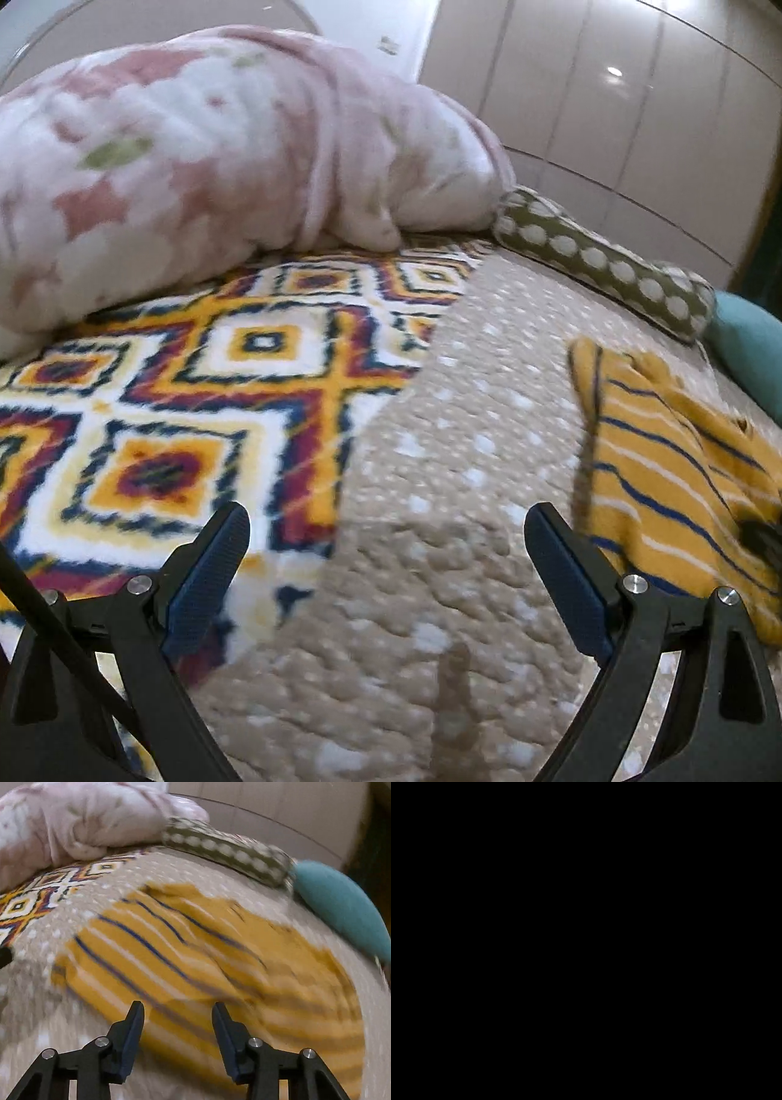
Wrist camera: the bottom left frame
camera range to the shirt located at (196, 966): 7.5 in
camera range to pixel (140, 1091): 4.5 in
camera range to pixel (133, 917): 8.1 in
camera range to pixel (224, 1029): 3.3 in
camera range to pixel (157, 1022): 5.8 in
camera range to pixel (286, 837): 63.0 in
